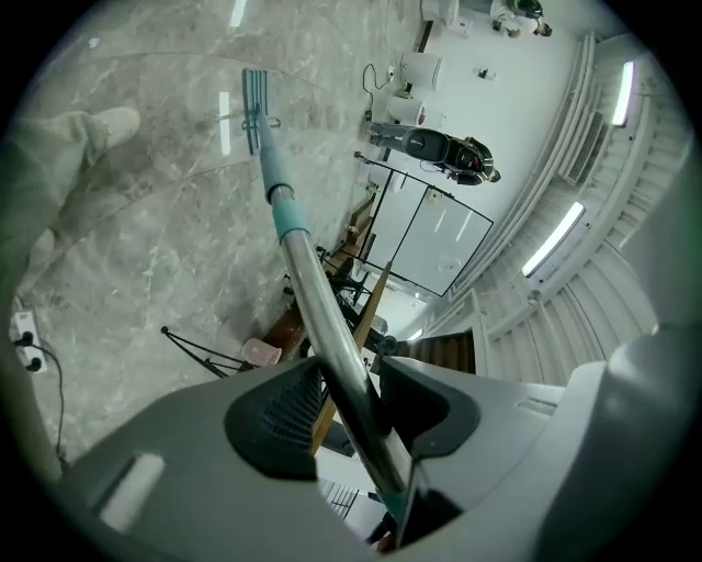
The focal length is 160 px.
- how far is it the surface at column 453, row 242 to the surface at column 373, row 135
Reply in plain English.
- approx 1.66 m
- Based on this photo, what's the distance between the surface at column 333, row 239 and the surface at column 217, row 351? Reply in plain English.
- The distance is about 1.84 m.
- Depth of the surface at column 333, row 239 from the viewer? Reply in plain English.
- I'd estimate 2.25 m.
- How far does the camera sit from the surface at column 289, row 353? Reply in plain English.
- It's roughly 1.51 m from the lens.
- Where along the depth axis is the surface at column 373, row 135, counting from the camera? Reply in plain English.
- It's roughly 1.65 m from the lens.
